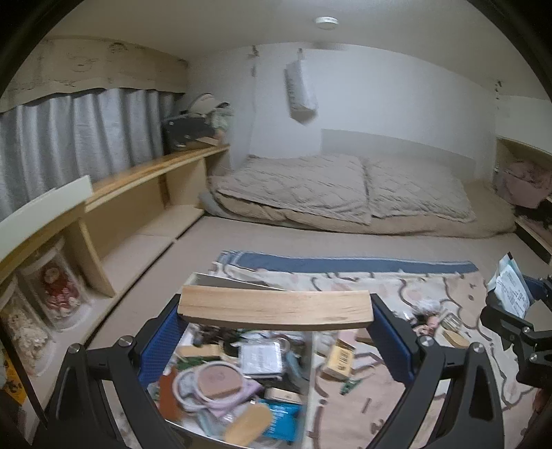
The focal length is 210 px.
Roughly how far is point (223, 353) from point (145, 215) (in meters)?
0.795

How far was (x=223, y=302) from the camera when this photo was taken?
9.2cm

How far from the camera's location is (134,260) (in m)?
0.603

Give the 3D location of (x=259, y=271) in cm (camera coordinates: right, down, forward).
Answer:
(-4.0, 9.5, 57.9)

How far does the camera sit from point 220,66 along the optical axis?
0.930m

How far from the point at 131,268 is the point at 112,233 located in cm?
23.5

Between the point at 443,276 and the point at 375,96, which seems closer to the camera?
the point at 443,276

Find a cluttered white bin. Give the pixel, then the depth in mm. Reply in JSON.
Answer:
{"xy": [312, 380], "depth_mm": 241}

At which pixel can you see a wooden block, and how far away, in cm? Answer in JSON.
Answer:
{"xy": [276, 307], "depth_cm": 9.0}

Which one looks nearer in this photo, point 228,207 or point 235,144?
point 228,207

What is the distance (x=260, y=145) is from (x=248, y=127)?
13.5cm

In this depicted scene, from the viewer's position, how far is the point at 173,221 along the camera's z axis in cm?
86.9

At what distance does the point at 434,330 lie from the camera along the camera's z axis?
37.7cm

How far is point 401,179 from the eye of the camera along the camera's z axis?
0.861 meters

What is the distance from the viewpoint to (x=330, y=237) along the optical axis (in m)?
0.826

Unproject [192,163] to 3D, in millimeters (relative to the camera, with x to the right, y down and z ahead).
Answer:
(-392, -352, 919)

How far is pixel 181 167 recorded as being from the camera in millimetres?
936

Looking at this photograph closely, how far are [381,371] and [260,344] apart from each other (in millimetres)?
248

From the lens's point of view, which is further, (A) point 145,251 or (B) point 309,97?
(B) point 309,97
